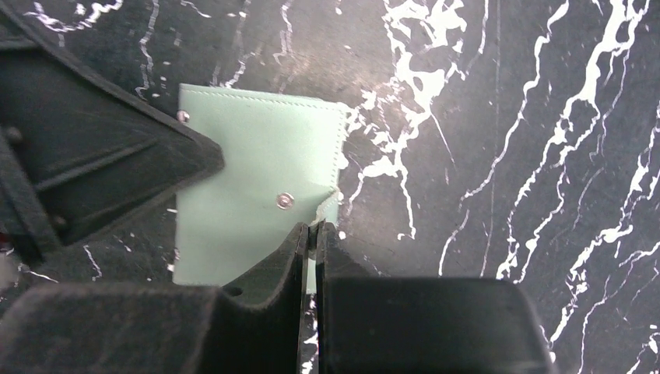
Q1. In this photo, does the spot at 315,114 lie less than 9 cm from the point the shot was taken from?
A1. no

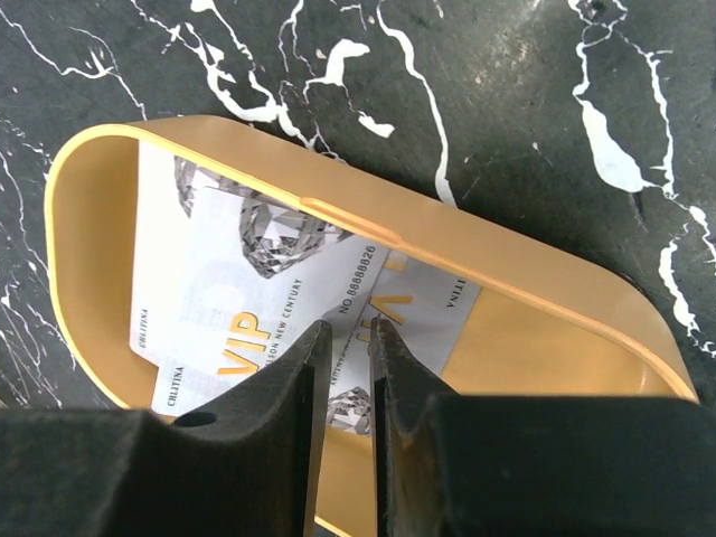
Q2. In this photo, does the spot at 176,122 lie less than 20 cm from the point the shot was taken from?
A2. yes

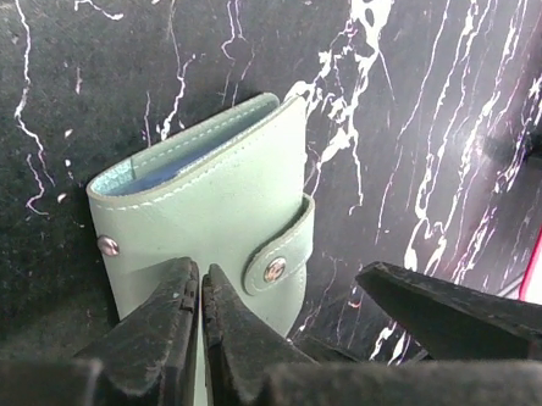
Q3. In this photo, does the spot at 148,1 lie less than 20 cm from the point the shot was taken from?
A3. yes

